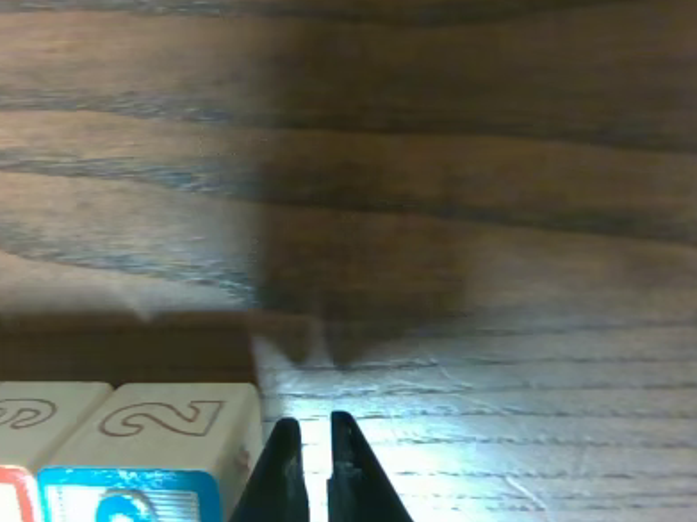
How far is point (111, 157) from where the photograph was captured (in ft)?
0.338

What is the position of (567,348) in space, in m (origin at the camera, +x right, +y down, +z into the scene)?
(0.039, 0.016, 0.107)

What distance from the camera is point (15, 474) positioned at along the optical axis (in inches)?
3.32

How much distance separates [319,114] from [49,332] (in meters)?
0.069

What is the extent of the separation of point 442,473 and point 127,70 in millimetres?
96

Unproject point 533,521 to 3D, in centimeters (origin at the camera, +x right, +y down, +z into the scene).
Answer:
(3.6, 5.0, 11.5)

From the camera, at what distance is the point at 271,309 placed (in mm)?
108

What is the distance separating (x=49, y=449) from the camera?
0.089 metres

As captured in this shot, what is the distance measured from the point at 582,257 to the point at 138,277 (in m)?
0.081

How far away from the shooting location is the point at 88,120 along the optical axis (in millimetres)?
102

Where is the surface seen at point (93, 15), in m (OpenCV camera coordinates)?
(-0.045, -0.044, 0.098)

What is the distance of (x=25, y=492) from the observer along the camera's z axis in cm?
8.5

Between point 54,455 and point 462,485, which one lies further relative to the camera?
point 462,485

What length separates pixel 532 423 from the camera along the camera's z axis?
11.1cm

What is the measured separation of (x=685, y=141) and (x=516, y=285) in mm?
35

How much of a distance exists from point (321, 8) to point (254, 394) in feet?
0.231

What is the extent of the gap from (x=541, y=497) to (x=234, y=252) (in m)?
0.075

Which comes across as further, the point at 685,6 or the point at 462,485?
the point at 462,485

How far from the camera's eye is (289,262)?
0.348 feet

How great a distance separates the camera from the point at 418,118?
9.9 centimetres
